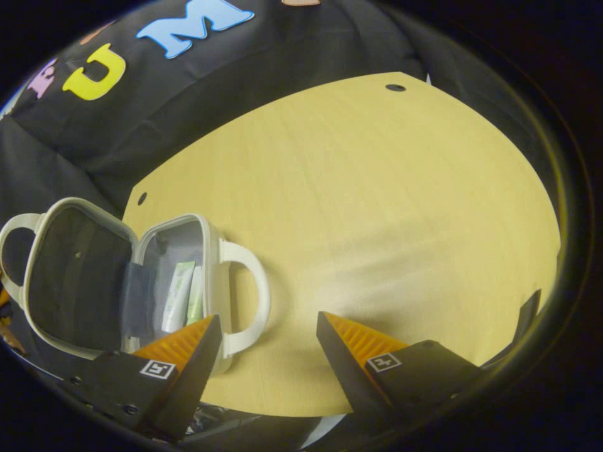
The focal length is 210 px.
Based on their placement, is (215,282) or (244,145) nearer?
(215,282)

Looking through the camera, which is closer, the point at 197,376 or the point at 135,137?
the point at 197,376

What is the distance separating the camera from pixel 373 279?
0.22m

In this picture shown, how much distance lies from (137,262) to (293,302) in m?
0.29

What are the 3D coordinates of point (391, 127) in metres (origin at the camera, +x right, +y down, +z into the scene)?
(0.179, -0.208, 0.314)

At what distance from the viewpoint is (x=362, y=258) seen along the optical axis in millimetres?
236

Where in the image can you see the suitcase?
(114, 275)

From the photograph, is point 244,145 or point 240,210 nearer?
point 240,210

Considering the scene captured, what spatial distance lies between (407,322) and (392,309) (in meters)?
0.03

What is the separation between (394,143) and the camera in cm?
29.7

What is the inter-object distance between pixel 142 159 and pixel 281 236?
2.989ft

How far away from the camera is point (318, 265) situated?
0.25m

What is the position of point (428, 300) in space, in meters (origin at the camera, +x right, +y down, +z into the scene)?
(0.153, 0.094, 0.186)

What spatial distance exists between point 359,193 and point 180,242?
303 mm

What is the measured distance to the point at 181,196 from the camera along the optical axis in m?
0.43

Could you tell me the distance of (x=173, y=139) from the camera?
699 millimetres

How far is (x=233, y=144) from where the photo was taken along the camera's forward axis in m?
0.46

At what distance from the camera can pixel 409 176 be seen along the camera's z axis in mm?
263
